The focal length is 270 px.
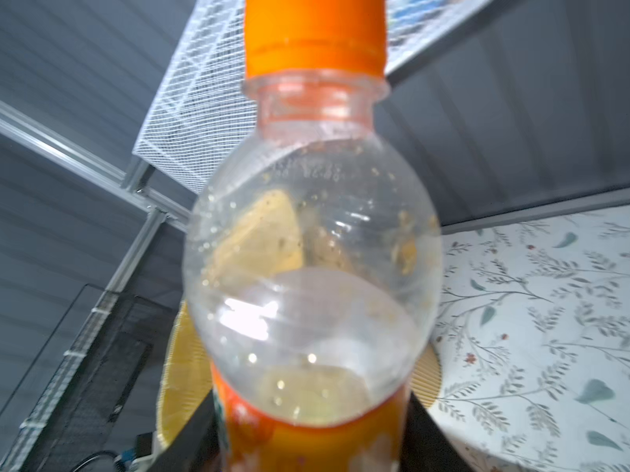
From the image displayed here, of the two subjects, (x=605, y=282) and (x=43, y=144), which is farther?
(x=43, y=144)

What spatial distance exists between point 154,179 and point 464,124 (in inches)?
26.93

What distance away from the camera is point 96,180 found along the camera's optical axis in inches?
25.72

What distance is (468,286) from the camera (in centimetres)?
41.3

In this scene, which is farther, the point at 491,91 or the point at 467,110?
the point at 467,110

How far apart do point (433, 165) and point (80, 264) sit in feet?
2.553

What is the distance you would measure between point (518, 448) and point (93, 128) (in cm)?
84.2

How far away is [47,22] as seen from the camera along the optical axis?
35.2cm

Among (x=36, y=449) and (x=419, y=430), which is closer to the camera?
(x=419, y=430)

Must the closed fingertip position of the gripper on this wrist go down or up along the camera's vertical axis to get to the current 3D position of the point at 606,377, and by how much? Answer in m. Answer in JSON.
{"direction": "down", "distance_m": 0.087}

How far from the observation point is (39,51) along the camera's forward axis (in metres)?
0.401

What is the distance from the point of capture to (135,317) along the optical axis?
2.176 ft

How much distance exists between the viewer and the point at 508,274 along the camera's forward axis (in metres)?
0.381

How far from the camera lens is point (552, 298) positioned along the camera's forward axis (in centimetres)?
33.4

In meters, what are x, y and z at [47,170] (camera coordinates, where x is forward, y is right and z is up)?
(0.603, -0.619, 0.142)

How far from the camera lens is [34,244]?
572mm

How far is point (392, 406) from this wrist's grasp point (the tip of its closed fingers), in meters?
0.042

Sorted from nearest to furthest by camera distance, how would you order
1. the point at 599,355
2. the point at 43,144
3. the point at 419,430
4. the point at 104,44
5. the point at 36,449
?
1. the point at 419,430
2. the point at 599,355
3. the point at 104,44
4. the point at 36,449
5. the point at 43,144

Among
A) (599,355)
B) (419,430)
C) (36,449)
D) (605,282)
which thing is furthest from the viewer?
(36,449)

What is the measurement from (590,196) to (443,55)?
27.9 centimetres

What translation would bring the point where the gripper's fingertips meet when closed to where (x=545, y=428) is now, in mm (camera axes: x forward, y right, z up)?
(195, 250, -145)

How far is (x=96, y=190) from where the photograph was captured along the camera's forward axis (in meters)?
0.662

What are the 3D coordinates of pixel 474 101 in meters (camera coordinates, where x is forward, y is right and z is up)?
(0.302, 0.184, 0.145)

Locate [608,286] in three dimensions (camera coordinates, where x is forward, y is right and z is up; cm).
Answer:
(30.3, 33.3, -5.4)

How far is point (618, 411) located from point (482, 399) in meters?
0.118

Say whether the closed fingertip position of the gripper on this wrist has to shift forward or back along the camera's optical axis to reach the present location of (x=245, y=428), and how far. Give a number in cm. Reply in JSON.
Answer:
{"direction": "back", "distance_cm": 3.7}

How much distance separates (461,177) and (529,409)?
0.941 ft
